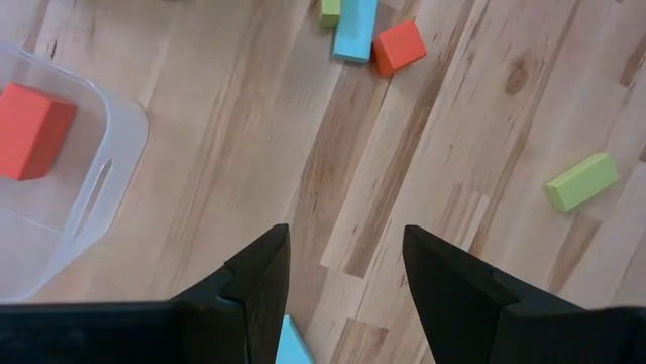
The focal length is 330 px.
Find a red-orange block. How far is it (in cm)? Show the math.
Position in the image: (32, 129)
Edge pixels: (18, 180), (42, 90)
Span in pixels = √((42 - 18)² + (180 - 90)²) = 93 px
Real span ≈ 6.5 cm
Depth = focal length × real span / span in pixels = 330 × 6.5 / 93 = 23.1 cm
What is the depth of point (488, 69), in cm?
29.4
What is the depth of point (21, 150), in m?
0.222
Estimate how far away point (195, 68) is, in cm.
26.1
